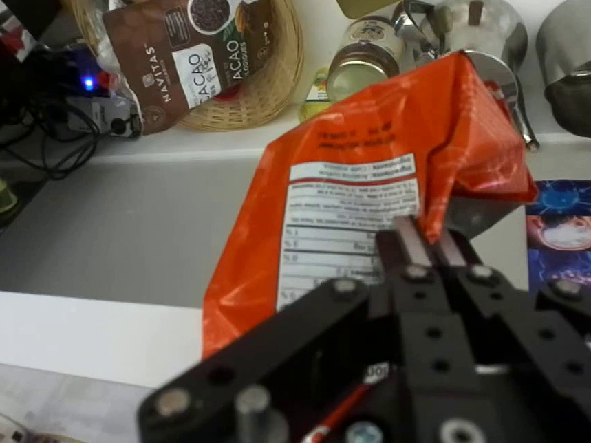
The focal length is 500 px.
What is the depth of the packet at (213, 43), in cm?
57.1
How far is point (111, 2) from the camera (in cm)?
61.3
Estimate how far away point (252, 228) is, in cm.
17.8
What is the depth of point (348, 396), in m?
0.120
